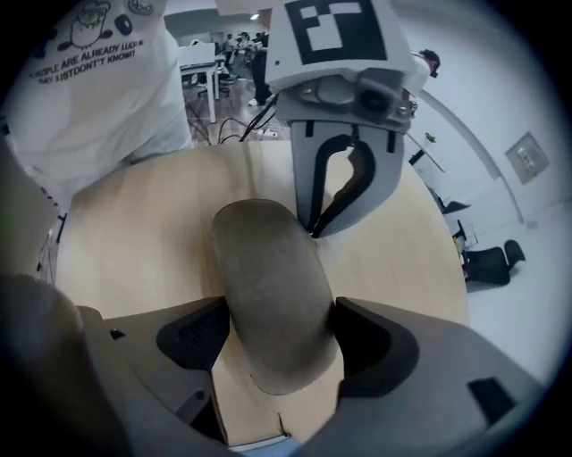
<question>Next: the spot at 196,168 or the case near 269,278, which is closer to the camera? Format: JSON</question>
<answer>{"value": "case near 269,278"}</answer>
